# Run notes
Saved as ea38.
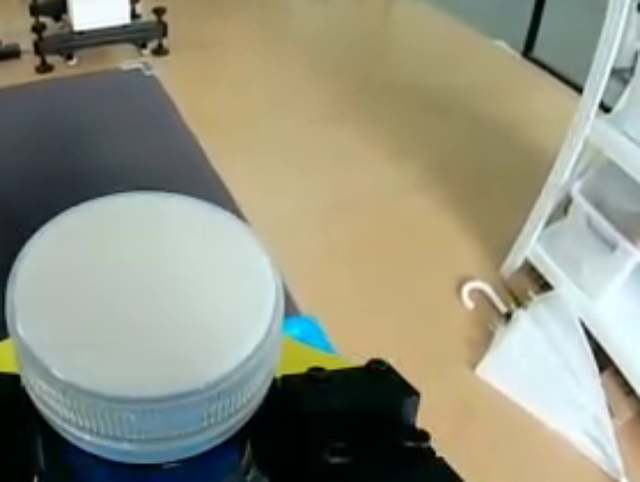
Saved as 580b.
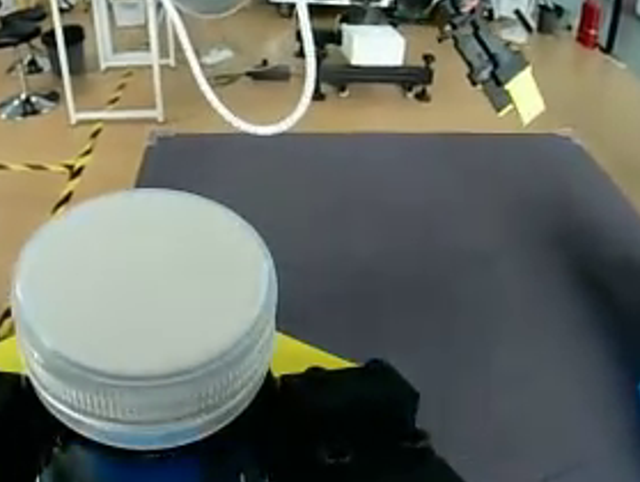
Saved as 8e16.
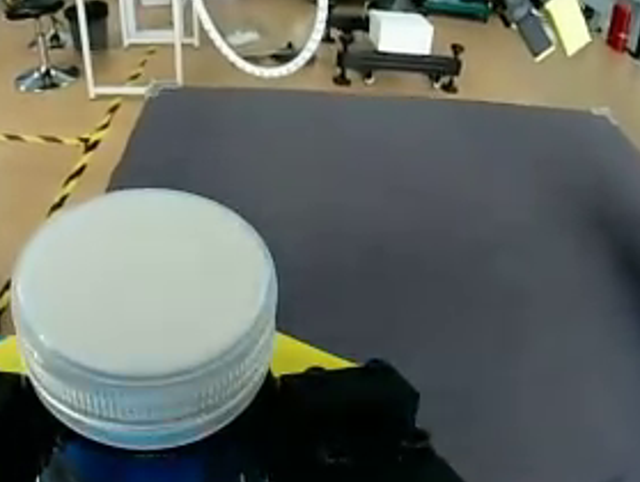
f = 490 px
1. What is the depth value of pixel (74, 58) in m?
2.316 metres
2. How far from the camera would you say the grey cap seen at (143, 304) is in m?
0.069 metres
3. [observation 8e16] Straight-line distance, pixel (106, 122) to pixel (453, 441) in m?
1.965 metres
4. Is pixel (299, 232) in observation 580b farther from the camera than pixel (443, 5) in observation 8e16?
no
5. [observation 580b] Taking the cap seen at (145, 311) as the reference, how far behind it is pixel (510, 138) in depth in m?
0.637 metres
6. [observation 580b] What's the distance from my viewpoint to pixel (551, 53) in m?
3.477 metres
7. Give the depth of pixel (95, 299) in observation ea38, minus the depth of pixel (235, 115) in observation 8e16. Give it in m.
-0.448 metres
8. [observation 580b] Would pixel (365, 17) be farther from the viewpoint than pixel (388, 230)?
yes
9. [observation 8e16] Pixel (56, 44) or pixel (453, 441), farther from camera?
pixel (56, 44)
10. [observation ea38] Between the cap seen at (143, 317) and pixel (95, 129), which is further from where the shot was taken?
pixel (95, 129)
